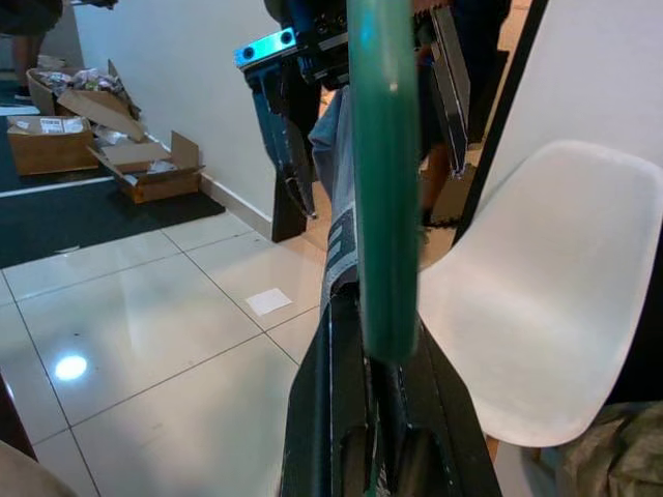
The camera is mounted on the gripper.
point x=308, y=48 distance from lens: 16.9 cm
point x=571, y=299 observed depth: 84.8 cm
distance between point x=473, y=432 and point x=593, y=397: 81.6 cm
distance camera to point x=481, y=436: 6.8 cm
point x=571, y=299 → point x=308, y=48 length: 86.9 cm
closer to viewer point x=593, y=397 vs point x=473, y=432: Point x=473, y=432
z offset point x=95, y=455 from point x=393, y=367: 86.5 cm
